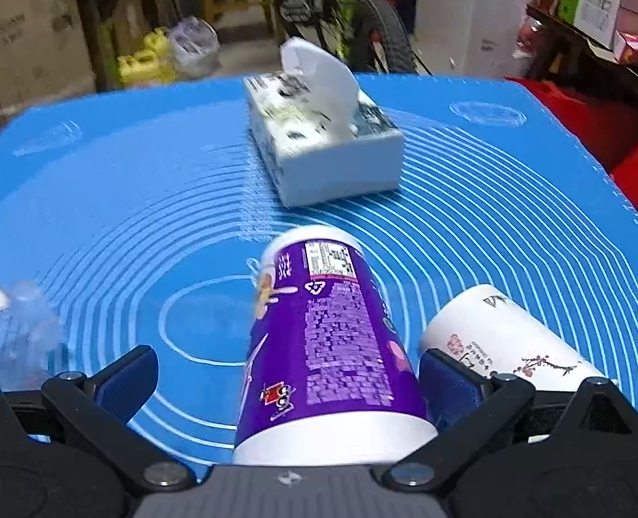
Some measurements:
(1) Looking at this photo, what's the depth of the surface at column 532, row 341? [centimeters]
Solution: 15.0
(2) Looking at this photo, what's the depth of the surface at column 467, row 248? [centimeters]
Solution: 27.0
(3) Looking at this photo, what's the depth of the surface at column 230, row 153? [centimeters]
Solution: 34.6
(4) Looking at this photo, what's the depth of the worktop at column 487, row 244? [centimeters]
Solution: 27.3
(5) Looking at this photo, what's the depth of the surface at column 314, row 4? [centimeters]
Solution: 99.2
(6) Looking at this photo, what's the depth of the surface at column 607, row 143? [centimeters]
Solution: 77.0
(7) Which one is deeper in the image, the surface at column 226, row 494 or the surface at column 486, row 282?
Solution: surface at column 486, row 282
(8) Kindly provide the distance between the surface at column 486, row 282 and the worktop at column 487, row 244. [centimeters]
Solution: 3.6
